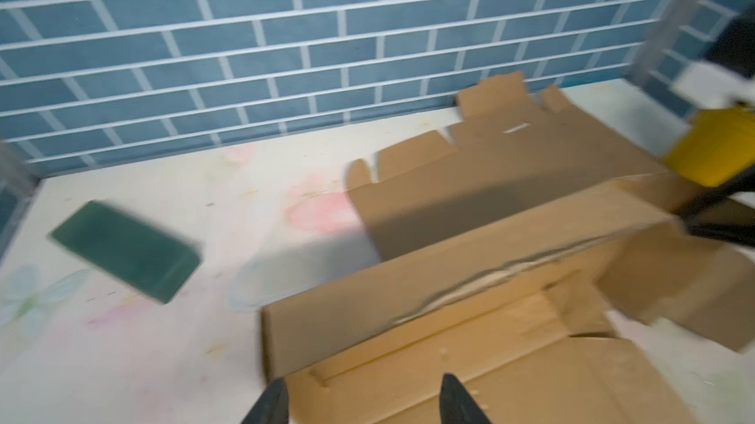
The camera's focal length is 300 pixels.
(1) Horizontal position check: is the dark green block at [145, 258] right or left of the box at [519, 219] in the image?
Solution: Left
(2) Destination is the dark green block at [145, 258]. Moving the box at [519, 219] there: closer to the camera or farther from the camera?
Solution: Farther
